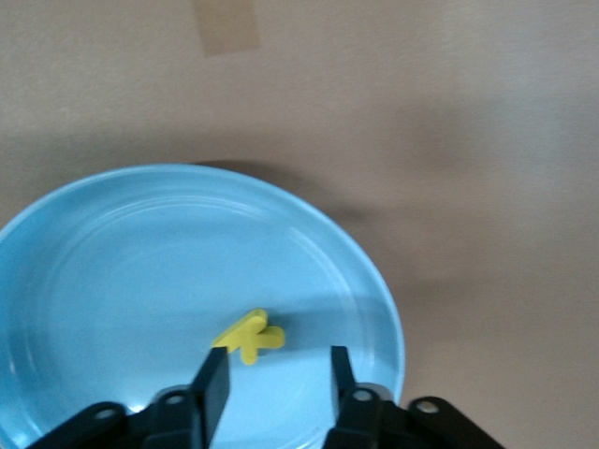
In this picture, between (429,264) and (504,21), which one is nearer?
(504,21)

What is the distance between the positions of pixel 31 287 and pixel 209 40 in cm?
13.3

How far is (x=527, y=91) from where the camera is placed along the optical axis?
6.23 inches

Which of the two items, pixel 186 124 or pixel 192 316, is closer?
pixel 186 124

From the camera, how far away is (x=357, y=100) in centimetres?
15.7

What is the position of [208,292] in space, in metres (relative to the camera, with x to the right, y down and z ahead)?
(-0.045, 0.031, 0.174)

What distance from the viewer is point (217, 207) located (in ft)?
0.518

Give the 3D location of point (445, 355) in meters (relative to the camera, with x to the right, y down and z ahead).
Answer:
(0.078, 0.070, 0.198)

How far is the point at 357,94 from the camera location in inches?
6.15

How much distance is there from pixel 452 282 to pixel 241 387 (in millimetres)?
123

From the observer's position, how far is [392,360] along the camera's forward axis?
0.572 ft

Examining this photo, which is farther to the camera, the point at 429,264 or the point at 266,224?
the point at 429,264

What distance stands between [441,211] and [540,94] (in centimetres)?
6.6

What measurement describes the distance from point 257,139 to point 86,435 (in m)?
0.120

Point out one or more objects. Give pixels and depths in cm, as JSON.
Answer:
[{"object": "blue plate", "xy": [112, 271], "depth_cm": 16.8}]

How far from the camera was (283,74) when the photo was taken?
0.152 meters

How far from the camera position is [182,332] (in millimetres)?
181

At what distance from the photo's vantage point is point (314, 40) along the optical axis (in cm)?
14.9
